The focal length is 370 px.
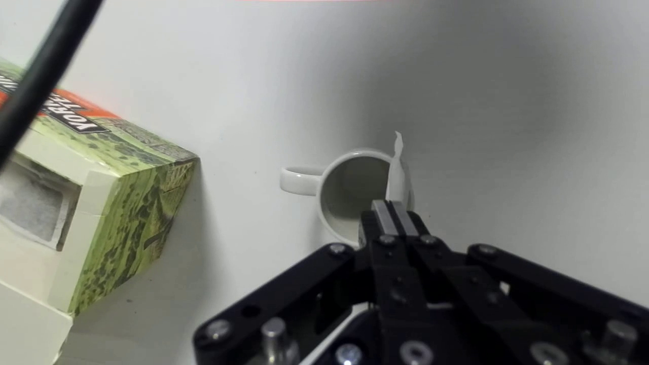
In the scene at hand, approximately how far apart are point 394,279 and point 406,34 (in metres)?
0.28

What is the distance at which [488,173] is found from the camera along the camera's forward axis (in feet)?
1.13

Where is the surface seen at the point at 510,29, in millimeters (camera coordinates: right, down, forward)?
(159, -132, 316)

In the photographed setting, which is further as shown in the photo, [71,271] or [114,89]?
[114,89]

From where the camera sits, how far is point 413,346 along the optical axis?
7.4 cm

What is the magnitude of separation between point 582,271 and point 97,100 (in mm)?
504

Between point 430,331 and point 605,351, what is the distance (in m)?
0.05

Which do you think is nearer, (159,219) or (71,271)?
(71,271)

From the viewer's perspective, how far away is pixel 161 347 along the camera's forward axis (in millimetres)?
430

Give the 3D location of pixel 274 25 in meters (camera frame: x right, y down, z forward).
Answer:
(-0.046, -0.144, 0.336)

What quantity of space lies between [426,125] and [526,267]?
9.58 inches

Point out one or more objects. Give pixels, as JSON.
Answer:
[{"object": "black cable", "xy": [43, 71]}, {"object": "tea bag", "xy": [397, 183]}, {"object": "mug", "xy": [350, 184]}]

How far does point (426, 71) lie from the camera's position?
331mm

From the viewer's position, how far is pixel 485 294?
3.72 inches

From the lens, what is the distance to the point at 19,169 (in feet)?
1.11

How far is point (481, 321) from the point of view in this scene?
86mm

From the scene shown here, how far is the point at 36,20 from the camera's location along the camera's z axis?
1.180 feet

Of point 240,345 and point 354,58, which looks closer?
point 240,345
